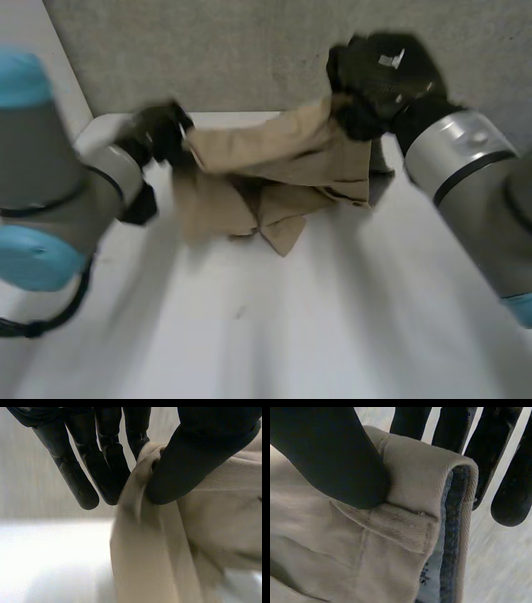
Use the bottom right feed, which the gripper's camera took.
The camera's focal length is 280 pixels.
Query: What's the distance from my viewpoint to point <380, 424>? No need to be exact.
Result: 877 millimeters
Query: Point <491, 594> — depth? No need to be exact.
Result: 622 millimeters
Query: What is the true 3D distance from point <489, 602> to point <521, 532>? No need to be exact.
Result: 175 millimeters
Query: How much distance separates the camera from point <521, 532>? No need to be exact.
Result: 619 millimeters
Query: What is the distance between the camera and point <486, 568>? No need to be exact.
Result: 640 millimeters
Query: Is point <507, 588> more than 300 millimeters from where the picture was taken? True or false?
Result: true
Query: what depth is point <526, 520> at
No need to be exact.
Result: 619 millimeters
Query: Depth of point <489, 602> from the viewer? No need to be exact.
Result: 621 millimeters
